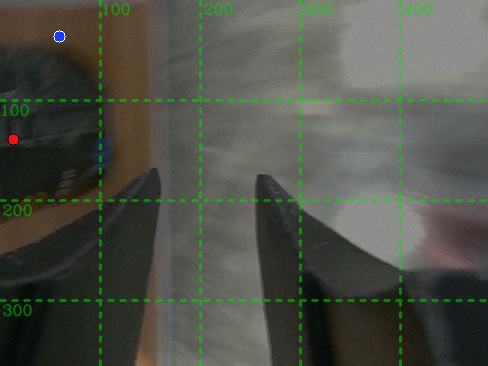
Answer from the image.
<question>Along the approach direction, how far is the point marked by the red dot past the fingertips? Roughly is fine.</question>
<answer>About 5 cm.</answer>
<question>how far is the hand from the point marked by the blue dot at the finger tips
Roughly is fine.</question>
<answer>About 18 cm.</answer>
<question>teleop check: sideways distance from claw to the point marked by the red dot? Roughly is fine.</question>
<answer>Left by 9 cm.</answer>
